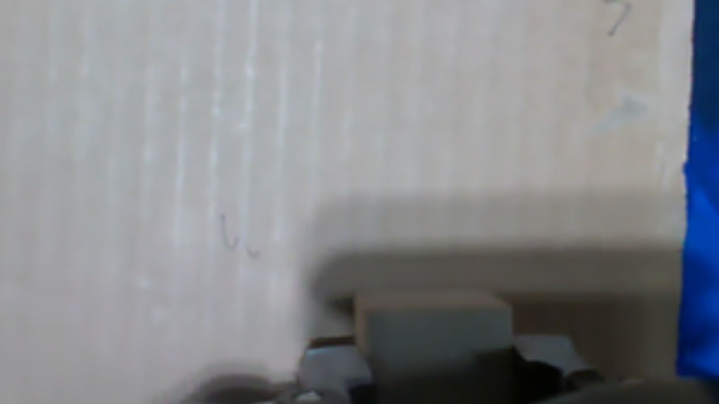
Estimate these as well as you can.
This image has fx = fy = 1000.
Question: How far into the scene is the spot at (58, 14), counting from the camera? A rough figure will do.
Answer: Around 23 cm.

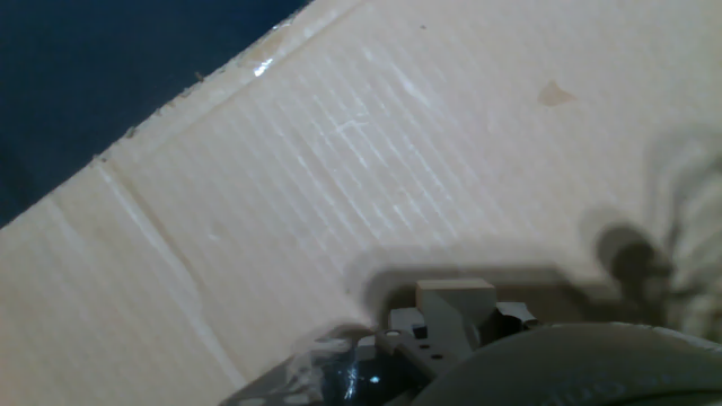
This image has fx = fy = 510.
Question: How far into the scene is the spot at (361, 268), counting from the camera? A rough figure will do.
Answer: Around 23 cm.

